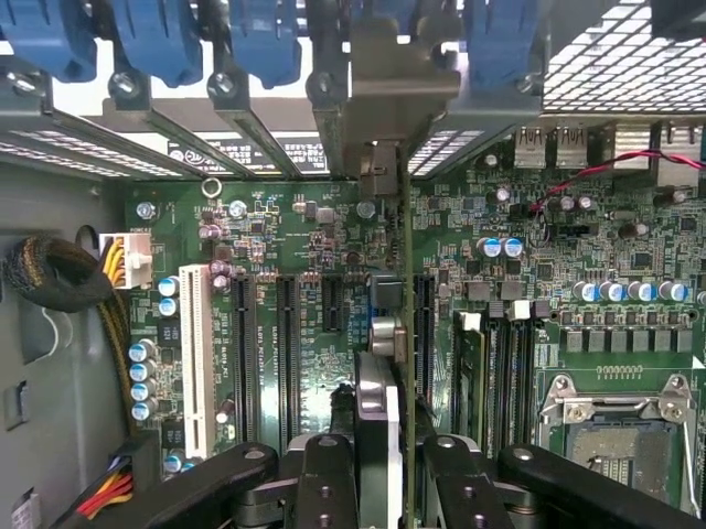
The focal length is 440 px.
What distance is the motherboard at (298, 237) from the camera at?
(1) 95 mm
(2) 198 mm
2
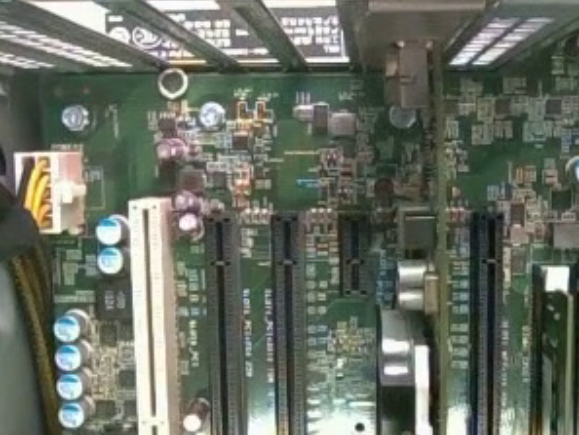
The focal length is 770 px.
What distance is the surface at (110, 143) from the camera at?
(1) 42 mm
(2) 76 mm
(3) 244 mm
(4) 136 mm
3
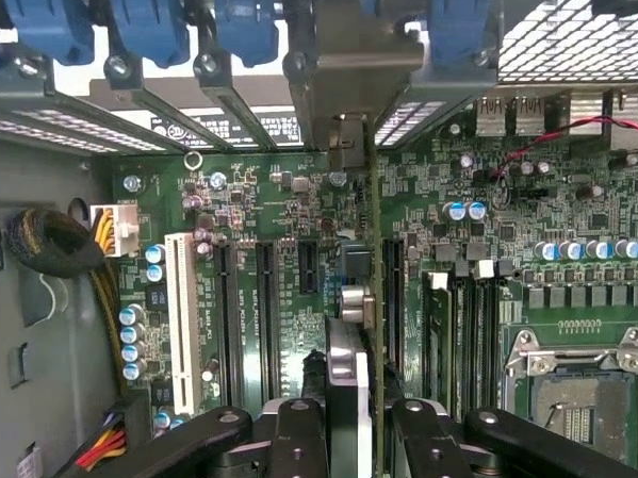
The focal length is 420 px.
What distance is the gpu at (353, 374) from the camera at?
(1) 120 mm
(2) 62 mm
1
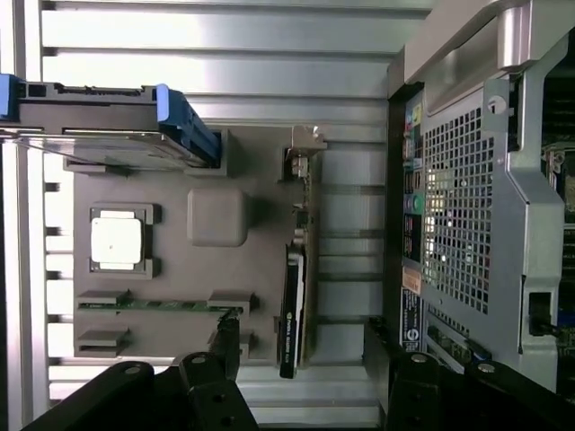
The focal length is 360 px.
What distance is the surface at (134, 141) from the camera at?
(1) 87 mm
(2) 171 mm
2
